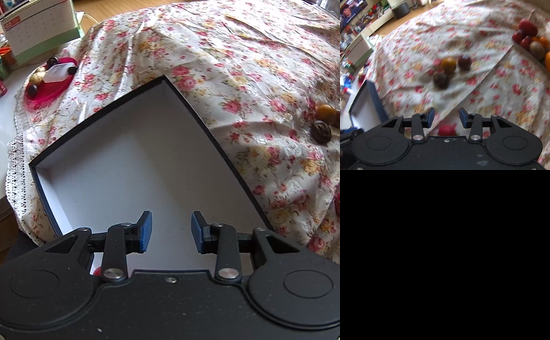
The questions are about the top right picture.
Determine whether the red fruit near (446, 130) or the box near (364, 104) is closer to the camera.
The red fruit
From where the camera sits, does the surface at (406, 134) lie nearer than the surface at (373, 74)?
Yes
Can you tell how far the surface at (527, 89) is from the camera? A rough figure will do.
17 cm
Determine whether the surface at (496, 31) or the surface at (455, 118) is closer to the camera.
The surface at (455, 118)
What's the depth of the surface at (428, 78) in this frame? A rough figure will do.
25 cm
How far back from the lens is the surface at (368, 101)? A rough figure will do.
29 cm
Not the pixel distance, the real one: how far is the red fruit near (446, 130) from the box near (364, 104)? A rough figure will do.
36 cm
